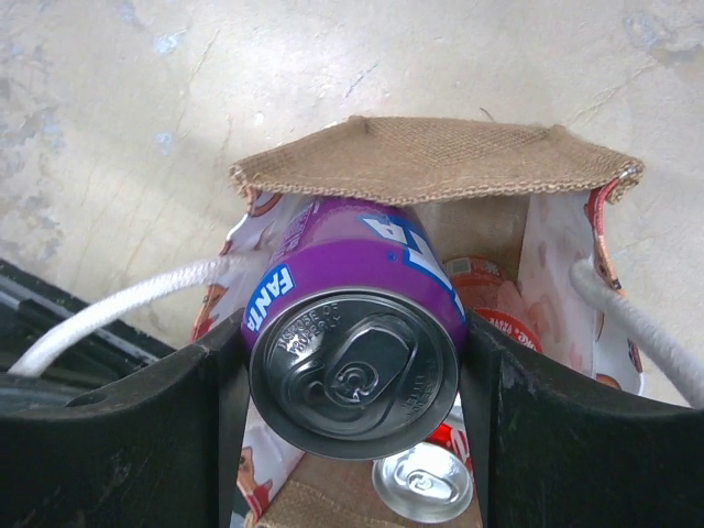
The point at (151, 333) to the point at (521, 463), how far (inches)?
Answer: ~15.5 in
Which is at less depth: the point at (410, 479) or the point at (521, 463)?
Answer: The point at (521, 463)
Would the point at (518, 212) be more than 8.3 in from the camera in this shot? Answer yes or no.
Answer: Yes
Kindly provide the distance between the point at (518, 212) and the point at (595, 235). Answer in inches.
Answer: ~6.5 in
